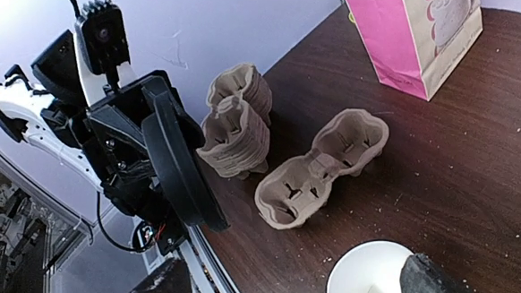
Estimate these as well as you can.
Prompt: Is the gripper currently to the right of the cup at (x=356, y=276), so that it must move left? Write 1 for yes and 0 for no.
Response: 0

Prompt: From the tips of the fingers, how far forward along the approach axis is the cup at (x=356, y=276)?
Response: Around 0.100 m.

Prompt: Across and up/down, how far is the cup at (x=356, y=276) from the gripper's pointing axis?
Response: 0.057 m to the right, 0.141 m down.

